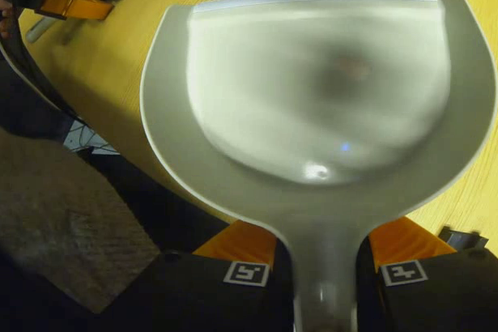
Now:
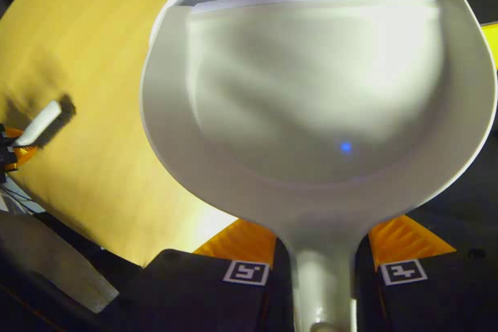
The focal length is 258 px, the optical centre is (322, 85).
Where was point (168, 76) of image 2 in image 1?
moved
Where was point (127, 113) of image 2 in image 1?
hidden
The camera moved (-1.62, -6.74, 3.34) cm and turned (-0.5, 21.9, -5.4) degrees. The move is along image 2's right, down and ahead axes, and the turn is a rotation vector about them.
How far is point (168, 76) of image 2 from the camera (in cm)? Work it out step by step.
Match in image 1: it moved, so can't triangulate
Depth by eye ≈ 14.2 cm
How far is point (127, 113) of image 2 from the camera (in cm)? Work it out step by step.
Match in image 1: hidden, so can't triangulate
Depth by eye ≈ 41.5 cm
